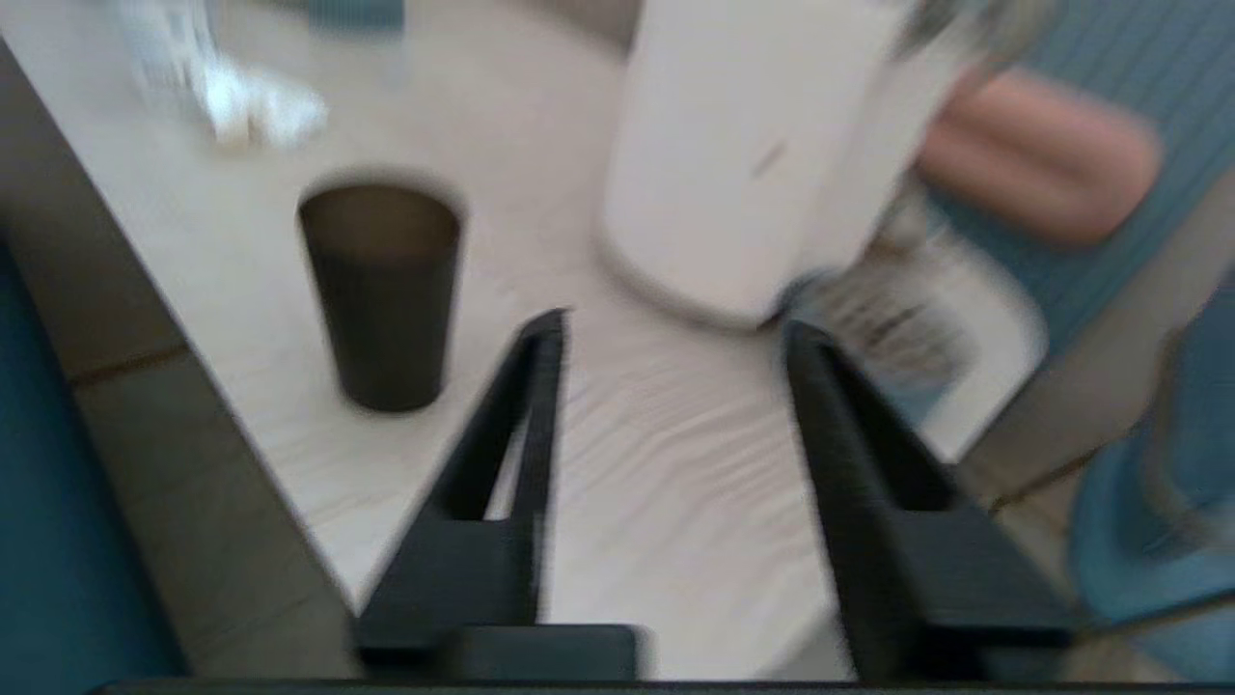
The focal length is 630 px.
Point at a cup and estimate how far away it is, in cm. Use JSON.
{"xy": [382, 293], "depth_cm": 30.9}
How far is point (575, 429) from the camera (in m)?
0.386
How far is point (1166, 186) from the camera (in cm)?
102.1
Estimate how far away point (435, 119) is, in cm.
68.1
